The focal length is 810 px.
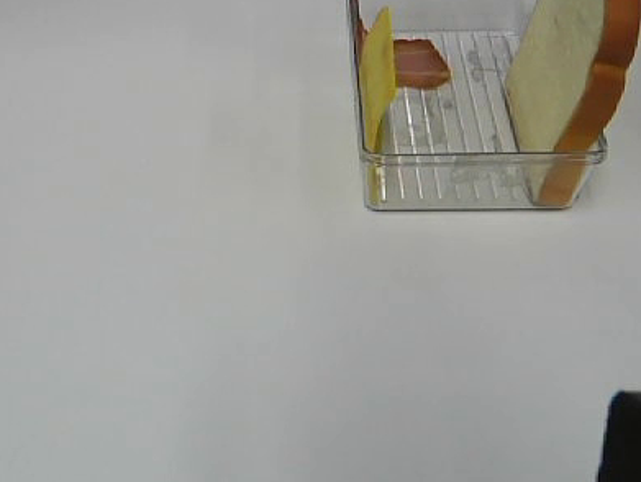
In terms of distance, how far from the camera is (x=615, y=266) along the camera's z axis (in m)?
0.46

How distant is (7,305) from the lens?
0.42m

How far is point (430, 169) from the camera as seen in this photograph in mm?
458

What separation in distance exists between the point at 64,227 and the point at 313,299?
0.499 ft

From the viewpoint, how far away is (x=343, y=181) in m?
0.49

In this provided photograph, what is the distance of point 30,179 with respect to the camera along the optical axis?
48.6 cm

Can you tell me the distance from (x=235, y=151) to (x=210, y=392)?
0.17 m

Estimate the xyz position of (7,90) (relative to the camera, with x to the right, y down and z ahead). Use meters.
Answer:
(-0.211, -0.101, 0.538)

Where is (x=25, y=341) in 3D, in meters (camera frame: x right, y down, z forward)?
(-0.152, 0.052, 0.411)

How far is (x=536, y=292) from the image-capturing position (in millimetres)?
444

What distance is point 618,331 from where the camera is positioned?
429mm

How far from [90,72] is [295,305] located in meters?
0.24

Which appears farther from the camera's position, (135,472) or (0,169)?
(0,169)

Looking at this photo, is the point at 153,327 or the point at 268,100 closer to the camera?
the point at 153,327

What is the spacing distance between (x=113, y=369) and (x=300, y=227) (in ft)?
0.44

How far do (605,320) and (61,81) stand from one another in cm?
37.6

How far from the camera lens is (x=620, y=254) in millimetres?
463

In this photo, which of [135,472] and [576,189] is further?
[576,189]

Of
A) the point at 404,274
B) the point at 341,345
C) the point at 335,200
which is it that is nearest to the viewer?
the point at 341,345

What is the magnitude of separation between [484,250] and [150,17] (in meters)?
0.31

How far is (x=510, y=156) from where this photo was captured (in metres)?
0.45

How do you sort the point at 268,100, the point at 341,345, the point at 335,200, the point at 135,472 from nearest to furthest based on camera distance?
the point at 135,472
the point at 341,345
the point at 335,200
the point at 268,100

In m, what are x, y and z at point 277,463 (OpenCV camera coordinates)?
(-0.020, 0.103, 0.374)
